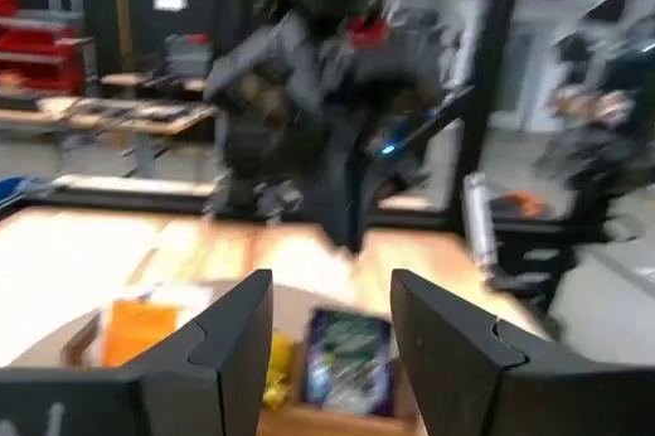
How far is the orange sachet seen at 140,327 from the tool's pointing line, up or down, in the wrist camera image?
A) up: 12cm
B) down: 12cm
B
Relative to the gripper, is the orange sachet seen at 140,327 on the left?
A) No
B) Yes
B
Robot self-check: advance 29cm in gripper direction; still short of the orange sachet seen at 140,327?
A) Yes
B) No
B
